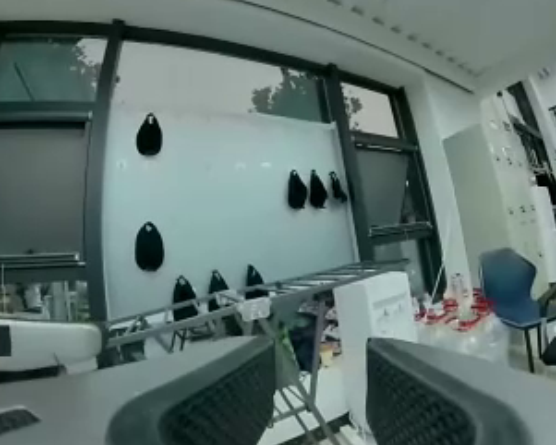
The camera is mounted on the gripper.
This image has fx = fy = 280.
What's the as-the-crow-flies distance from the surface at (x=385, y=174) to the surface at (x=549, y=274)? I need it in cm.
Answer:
197 centimeters
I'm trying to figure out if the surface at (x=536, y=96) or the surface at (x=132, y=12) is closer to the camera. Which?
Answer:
The surface at (x=132, y=12)
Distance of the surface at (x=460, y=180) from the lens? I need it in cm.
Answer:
211 centimeters
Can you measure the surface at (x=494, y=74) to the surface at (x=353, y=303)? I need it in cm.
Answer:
346 centimeters
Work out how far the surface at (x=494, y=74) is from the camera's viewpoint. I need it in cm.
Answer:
260 centimeters
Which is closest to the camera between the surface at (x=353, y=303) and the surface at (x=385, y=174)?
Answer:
The surface at (x=353, y=303)
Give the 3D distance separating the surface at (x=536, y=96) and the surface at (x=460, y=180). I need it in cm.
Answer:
640 centimeters
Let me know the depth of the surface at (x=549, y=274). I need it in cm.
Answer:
199 centimeters
